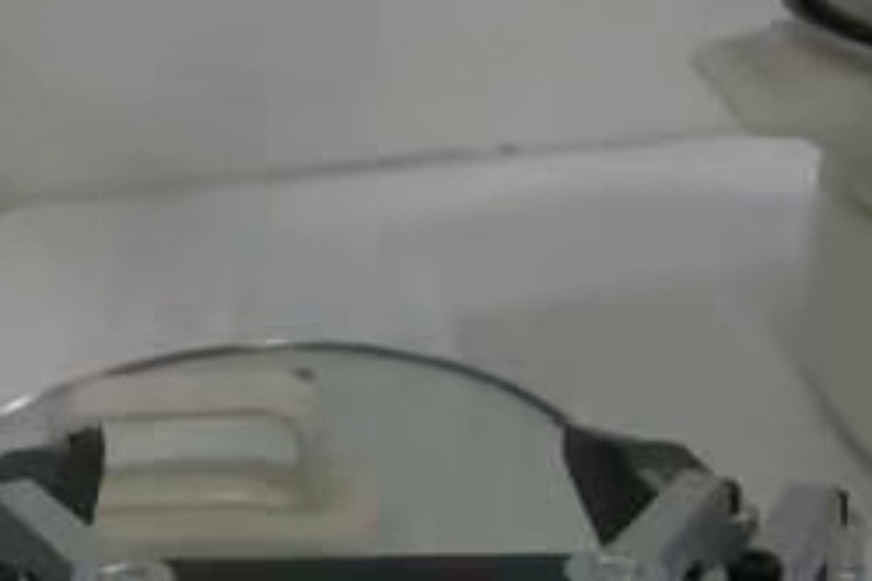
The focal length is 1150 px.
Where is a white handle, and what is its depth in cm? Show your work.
Location: (800, 92)
Opposite edges: (781, 135), (828, 49)
Span in the image = sqrt((828 - 781)**2 + (135 - 49)**2) = 98 px
True span ~ 2.9 cm
Distance = focal length * true span / span in the image = 1150 * 2.9 / 98 = 34.0 cm
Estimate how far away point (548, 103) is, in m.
0.69
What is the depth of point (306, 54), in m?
0.68
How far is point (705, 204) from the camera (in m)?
0.59
